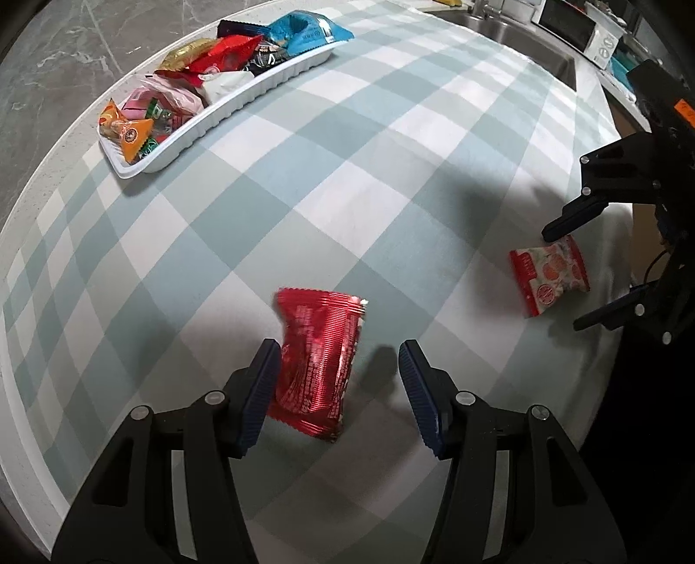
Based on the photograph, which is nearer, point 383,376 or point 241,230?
point 383,376

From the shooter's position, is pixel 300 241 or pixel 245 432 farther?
pixel 300 241

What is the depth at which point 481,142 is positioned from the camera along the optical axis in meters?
0.19

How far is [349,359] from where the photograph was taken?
12.8 centimetres

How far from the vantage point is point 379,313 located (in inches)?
5.64

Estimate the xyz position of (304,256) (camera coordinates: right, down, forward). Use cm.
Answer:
(-2.0, -1.4, 15.5)

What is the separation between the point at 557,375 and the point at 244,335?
0.660ft

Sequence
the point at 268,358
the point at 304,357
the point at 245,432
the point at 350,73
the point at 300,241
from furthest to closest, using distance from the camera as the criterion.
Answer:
1. the point at 350,73
2. the point at 300,241
3. the point at 304,357
4. the point at 268,358
5. the point at 245,432

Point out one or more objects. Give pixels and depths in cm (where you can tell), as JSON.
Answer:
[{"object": "white microwave", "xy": [577, 31]}, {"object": "steel sink", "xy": [521, 34]}, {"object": "teal-and-white checked cloth", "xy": [347, 182], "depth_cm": 17.1}, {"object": "long white tray", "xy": [226, 110], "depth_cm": 18.9}, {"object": "shiny red snack packet", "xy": [319, 362], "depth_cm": 12.4}]

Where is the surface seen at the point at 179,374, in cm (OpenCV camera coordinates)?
(-9.6, 5.7, 13.3)

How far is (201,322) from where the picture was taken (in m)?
0.14

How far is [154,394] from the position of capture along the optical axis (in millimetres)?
128

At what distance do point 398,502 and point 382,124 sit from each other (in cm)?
26.7

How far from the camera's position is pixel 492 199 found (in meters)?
0.17

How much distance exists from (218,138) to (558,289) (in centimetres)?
28.8

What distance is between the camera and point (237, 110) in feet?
0.68

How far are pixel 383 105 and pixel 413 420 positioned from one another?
24.3 centimetres

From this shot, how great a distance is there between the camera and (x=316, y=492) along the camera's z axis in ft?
0.36
